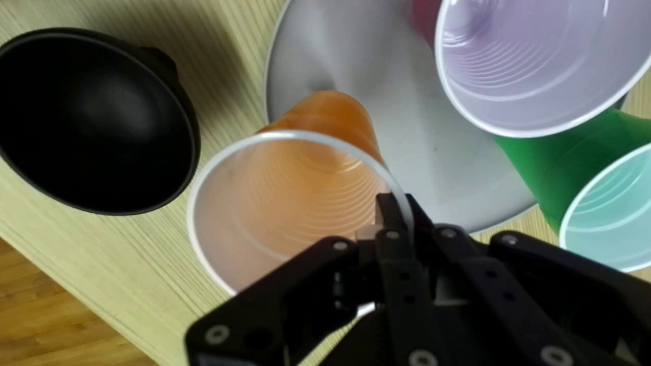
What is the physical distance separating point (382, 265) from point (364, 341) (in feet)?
0.070

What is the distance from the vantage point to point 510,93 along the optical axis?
0.191 m

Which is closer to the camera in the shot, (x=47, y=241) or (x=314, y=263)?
(x=314, y=263)

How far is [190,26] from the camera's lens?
9.92 inches

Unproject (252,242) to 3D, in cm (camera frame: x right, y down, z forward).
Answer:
(-3.8, 3.1, 19.4)

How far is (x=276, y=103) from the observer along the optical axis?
0.272 meters

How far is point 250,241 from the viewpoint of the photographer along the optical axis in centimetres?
19.3

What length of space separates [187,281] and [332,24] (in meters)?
0.288

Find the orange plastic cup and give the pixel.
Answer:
(301, 203)

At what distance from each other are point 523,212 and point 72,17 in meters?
0.376

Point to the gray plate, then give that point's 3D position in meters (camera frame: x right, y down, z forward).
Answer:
(434, 163), at (0.091, -0.017, 0.312)

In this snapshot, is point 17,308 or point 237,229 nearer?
point 237,229

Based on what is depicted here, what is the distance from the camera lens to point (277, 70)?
0.258 metres

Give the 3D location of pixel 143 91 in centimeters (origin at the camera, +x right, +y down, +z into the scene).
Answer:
(-12.5, -6.3, 25.7)

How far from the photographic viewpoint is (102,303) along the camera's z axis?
401mm

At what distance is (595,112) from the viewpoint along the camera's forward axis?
6.28 inches

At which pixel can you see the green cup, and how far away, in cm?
[557, 157], 21.2 cm

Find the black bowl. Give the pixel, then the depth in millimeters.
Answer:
[101,126], 272 millimeters

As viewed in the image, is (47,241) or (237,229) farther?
(47,241)

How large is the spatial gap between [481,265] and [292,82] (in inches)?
8.01

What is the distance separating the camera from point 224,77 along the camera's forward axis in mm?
271
